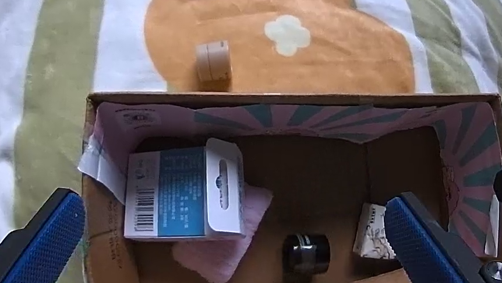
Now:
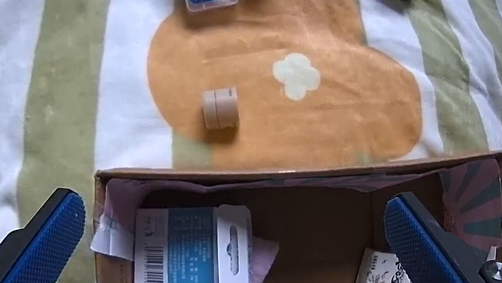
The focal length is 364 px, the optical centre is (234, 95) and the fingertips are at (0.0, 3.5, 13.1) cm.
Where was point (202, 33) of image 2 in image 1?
out of view
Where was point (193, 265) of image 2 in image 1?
[183, 204]
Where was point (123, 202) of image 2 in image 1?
[114, 136]
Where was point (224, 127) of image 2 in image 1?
[217, 78]
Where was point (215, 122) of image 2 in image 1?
[208, 73]
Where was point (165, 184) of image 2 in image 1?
[157, 125]
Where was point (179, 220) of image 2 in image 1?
[170, 160]
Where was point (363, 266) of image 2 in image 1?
[362, 221]
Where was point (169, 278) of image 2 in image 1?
[159, 219]
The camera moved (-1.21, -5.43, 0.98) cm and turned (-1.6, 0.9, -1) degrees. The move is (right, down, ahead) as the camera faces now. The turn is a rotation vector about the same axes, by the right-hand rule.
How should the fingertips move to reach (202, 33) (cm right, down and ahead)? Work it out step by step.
In image 1: out of view, so can't triangulate
Depth by eye ~ 37.1 cm
Right of the camera = (x - centre x) * depth / focal length = (202 - 234) * 37.1 / 364 = -3.3 cm
Down from the camera = (y - centre y) * depth / focal length = (33 - 95) * 37.1 / 364 = -6.3 cm
Offset = (right, down, depth) - fingertips = (-3.3, -6.3, 37.1) - (0.0, 3.5, 13.1) = (-3.3, -9.8, 24.0) cm
Between the fingers? no
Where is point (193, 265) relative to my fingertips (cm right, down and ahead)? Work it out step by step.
In image 1: (183, 204)
Lens distortion: too large to triangulate
Depth by eye ~ 24.6 cm
Right of the camera ~ -3.0 cm
Down from the camera ~ 12.4 cm
Offset = (right, down, depth) - fingertips = (-3.0, 12.4, 24.6) - (0.0, 3.5, 13.1) = (-3.0, 8.9, 11.5) cm
Between the fingers? no
